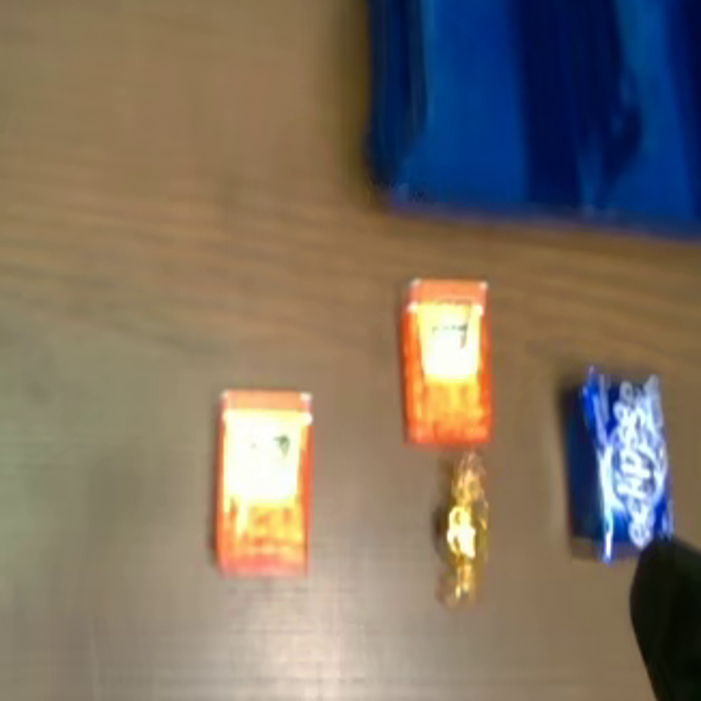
Question: A curtain drawn sideways across the camera's view hides the blue pack seen at (620, 456) sooner than the gold candy seen at (465, 514). Was it drawn from the left or right?
Answer: Right

Question: Would the horizontal pixel coordinate of the centre be smaller than that of the blue pack seen at (620, 456)?
Answer: Yes

